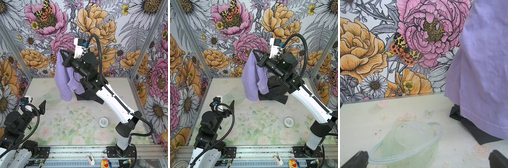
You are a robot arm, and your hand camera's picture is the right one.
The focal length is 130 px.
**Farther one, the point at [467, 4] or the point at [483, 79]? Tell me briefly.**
It's the point at [467, 4].

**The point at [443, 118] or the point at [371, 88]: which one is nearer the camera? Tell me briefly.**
The closer one is the point at [443, 118].

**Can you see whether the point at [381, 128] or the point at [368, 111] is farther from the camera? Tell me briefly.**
the point at [368, 111]

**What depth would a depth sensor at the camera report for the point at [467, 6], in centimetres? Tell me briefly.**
About 55.2 centimetres from the camera.

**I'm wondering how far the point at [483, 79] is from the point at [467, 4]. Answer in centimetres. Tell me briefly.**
About 46.0 centimetres apart.

